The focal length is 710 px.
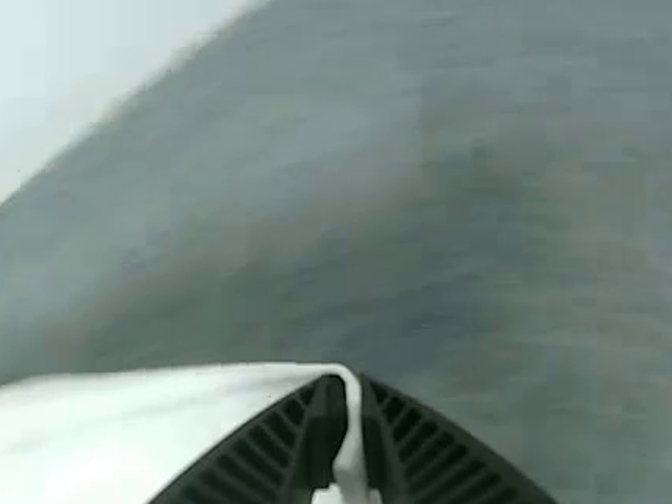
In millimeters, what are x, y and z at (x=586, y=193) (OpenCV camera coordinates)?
(127, -30, 352)

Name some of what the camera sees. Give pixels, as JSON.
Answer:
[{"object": "white shirt", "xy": [38, 462]}]

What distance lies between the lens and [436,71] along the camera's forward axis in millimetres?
402

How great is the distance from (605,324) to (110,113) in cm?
31.6

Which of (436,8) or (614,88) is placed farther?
(436,8)

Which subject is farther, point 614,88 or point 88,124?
point 88,124

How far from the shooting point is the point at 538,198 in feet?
1.176

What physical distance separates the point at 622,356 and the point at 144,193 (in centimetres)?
28.2

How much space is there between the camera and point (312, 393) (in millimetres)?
126

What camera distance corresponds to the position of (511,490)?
0.309 ft

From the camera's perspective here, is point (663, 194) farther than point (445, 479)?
Yes

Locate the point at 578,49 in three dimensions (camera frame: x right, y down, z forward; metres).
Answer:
(0.132, -0.111, 0.381)

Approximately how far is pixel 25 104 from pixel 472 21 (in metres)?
0.256

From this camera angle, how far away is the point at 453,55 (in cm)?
40.2

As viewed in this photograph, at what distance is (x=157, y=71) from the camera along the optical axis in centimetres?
44.7

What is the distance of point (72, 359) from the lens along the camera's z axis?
1.332 ft

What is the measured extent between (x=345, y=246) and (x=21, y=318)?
0.641 feet

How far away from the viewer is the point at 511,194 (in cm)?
36.3
